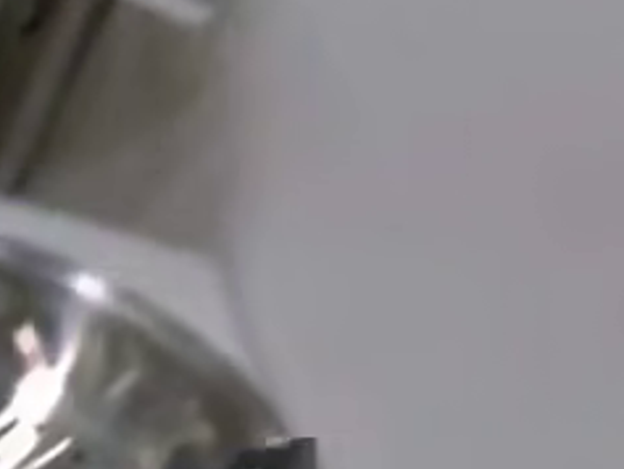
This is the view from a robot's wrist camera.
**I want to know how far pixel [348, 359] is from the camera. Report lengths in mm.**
About 761 mm.

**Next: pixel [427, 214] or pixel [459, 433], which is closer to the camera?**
Pixel [459, 433].

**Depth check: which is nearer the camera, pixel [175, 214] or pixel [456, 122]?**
Pixel [456, 122].

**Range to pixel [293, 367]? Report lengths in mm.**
About 766 mm.

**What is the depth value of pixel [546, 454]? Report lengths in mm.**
About 528 mm.

